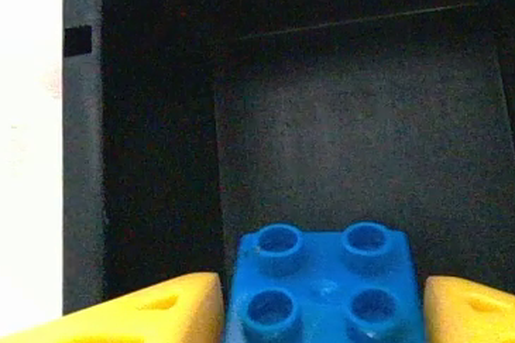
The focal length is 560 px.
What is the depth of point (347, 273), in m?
0.09
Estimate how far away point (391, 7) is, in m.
0.19
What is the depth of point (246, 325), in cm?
7.8
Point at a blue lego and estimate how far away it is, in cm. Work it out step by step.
Location: (325, 315)
Opposite edges: (225, 328), (423, 328)
Span in pixels = 423 - 225 = 198 px
Actual span ≈ 2.9 cm
Distance from the camera = focal length * actual span / span in pixels = 560 * 2.9 / 198 = 8.2 cm
